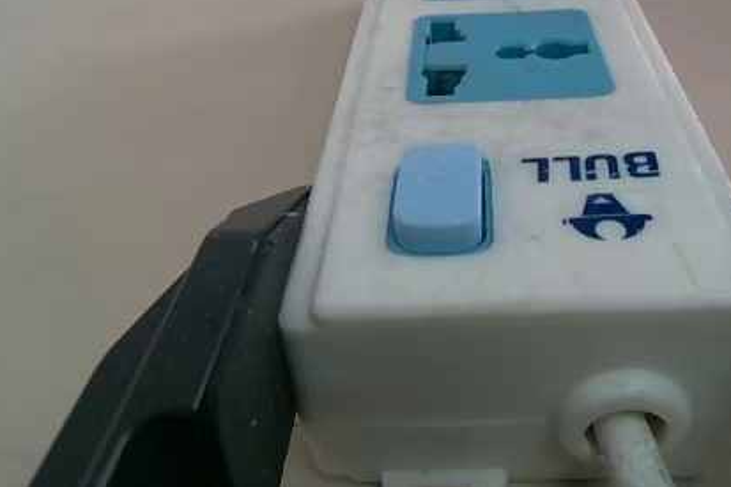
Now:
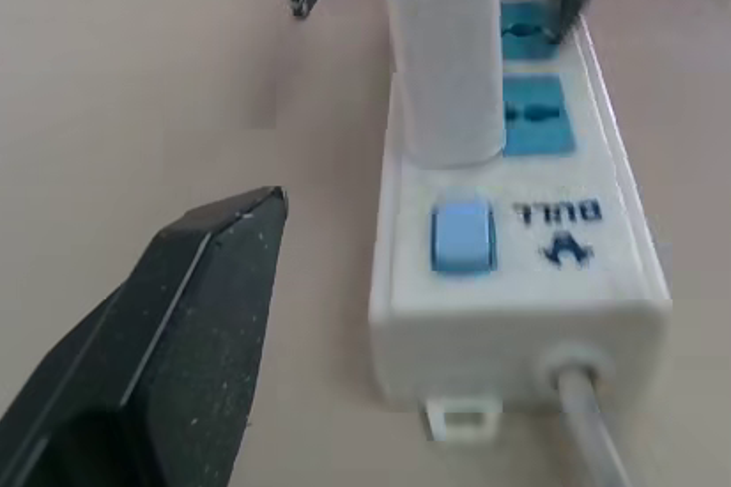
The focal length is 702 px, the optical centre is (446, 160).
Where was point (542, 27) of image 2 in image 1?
moved
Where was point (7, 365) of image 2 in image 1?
[84, 290]
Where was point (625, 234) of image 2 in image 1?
moved
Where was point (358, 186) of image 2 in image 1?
hidden
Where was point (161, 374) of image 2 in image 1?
on the gripper
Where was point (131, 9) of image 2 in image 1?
out of view
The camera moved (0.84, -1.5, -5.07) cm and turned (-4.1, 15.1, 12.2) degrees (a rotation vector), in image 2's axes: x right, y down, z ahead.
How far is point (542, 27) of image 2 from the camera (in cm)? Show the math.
Same point in image 1: it moved, so can't triangulate
Depth by eye ≈ 19.7 cm
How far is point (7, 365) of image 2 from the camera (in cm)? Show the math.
Same point in image 1: (84, 290)
Lens distortion: too large to triangulate
Depth by eye ≈ 16.3 cm
